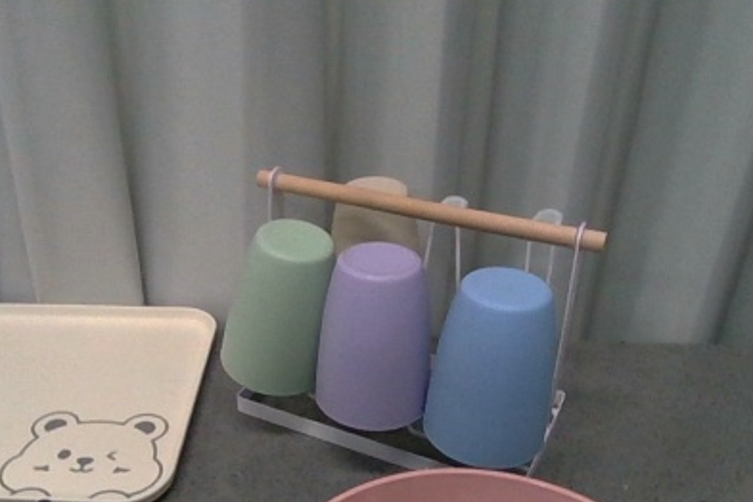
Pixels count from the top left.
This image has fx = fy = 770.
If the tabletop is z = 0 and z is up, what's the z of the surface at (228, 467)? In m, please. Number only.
0.000
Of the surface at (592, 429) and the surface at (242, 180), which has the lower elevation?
surface at (592, 429)
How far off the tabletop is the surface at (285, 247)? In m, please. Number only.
0.160
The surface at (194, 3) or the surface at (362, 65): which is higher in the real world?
surface at (194, 3)
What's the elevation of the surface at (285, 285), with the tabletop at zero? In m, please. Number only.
0.140
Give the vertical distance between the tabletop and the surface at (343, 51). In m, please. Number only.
0.250
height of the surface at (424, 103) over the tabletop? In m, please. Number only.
0.215
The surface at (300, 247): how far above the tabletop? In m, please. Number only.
0.160
